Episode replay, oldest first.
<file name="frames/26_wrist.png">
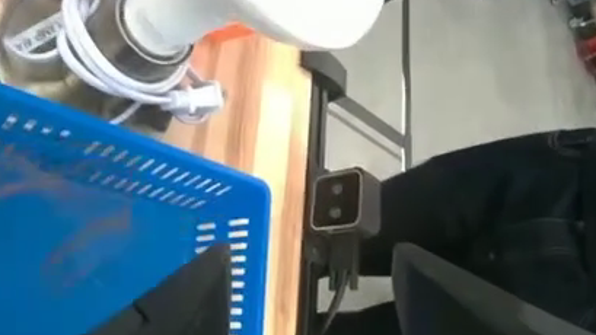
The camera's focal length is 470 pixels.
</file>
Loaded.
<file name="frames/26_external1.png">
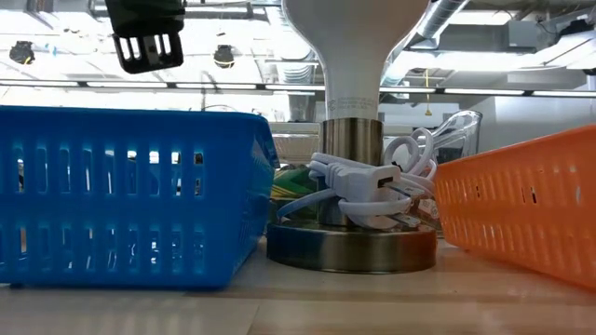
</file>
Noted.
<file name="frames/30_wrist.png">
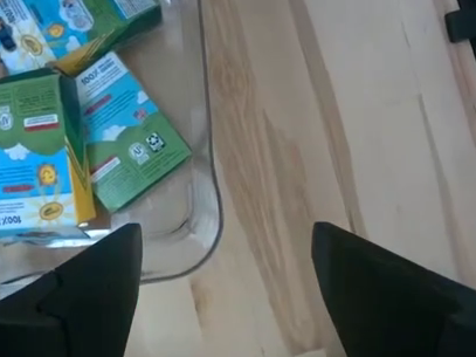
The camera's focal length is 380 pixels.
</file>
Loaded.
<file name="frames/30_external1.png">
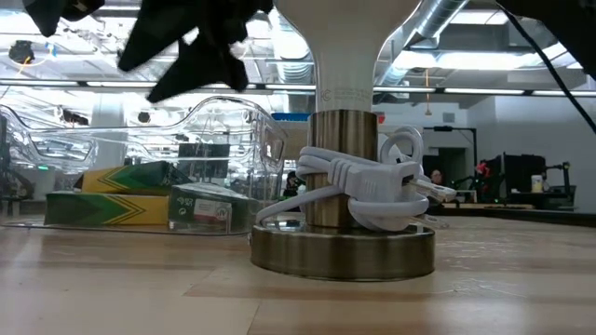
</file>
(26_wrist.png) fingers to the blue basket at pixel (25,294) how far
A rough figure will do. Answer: The blue basket at pixel (25,294) sits 17 centimeters from the gripper's fingertips.
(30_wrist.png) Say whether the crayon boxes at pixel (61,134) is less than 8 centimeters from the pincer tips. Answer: Nope.
